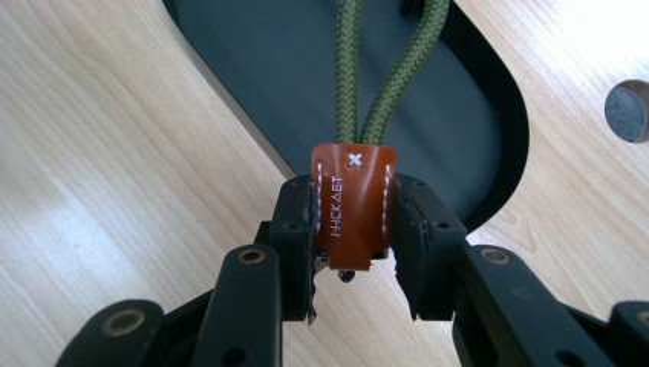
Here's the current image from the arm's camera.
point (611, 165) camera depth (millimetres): 247
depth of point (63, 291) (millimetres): 228
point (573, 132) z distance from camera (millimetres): 248
